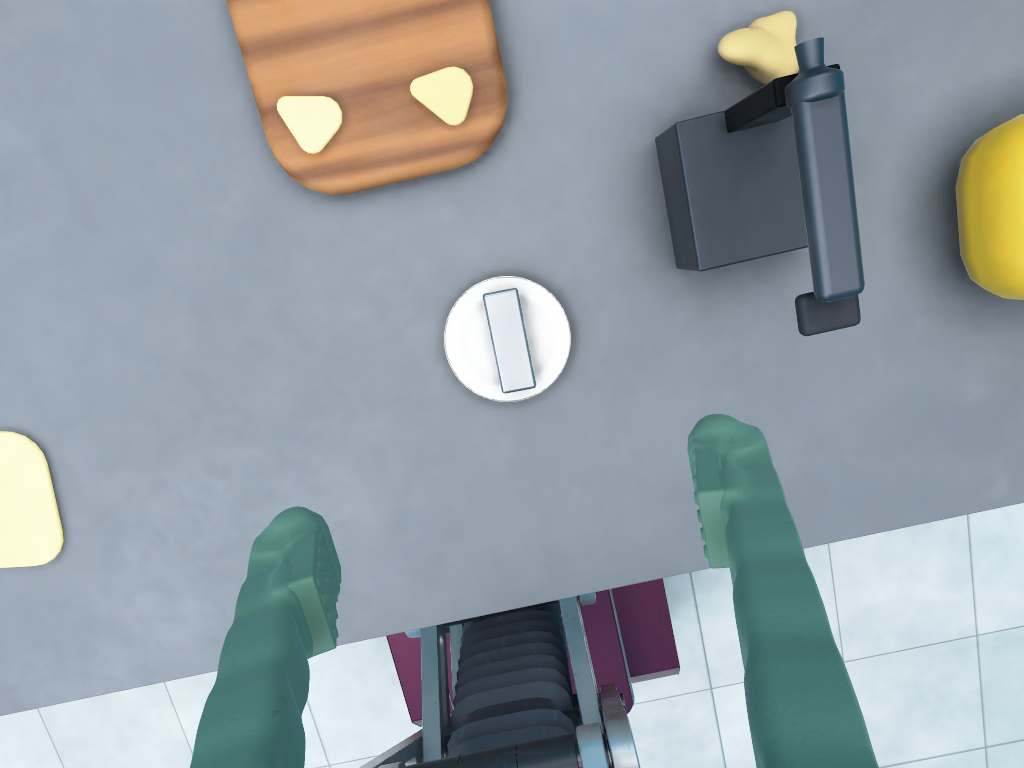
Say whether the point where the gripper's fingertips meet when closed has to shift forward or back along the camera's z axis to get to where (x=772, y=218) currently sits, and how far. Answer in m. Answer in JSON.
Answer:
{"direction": "forward", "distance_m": 0.256}

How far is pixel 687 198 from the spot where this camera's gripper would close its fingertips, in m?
0.32

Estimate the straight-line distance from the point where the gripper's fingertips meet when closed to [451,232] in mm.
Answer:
351

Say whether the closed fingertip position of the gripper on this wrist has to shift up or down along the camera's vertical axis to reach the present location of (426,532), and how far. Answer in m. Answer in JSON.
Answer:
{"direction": "down", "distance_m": 0.095}

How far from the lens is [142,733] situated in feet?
4.72

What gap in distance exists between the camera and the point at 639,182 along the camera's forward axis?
1.568 feet

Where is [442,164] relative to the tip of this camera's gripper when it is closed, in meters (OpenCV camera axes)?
(-0.050, -0.192, 0.288)

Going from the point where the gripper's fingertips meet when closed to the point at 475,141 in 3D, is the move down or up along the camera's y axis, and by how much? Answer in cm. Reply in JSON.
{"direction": "up", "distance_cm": 20.7}

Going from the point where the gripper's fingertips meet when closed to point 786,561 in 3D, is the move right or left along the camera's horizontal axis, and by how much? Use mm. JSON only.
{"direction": "right", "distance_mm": 45}

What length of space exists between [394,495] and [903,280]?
445 millimetres

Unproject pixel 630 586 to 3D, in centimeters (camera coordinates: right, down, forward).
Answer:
(21.6, 37.0, 114.6)

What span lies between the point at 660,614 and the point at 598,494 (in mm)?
737

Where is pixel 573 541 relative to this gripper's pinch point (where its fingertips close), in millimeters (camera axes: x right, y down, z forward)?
(53, 104, 370)

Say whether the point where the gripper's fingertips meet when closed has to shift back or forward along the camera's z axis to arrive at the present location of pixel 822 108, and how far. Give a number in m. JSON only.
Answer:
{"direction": "forward", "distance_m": 0.153}

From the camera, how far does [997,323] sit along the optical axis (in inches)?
19.80

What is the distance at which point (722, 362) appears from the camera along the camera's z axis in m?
0.51

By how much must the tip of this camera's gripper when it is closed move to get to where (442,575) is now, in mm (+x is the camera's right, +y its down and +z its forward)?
(-60, 135, 375)

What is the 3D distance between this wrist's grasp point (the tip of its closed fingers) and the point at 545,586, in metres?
0.41

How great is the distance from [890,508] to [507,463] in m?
0.33

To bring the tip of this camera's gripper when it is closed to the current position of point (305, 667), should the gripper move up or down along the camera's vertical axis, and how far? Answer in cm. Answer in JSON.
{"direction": "down", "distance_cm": 2.2}
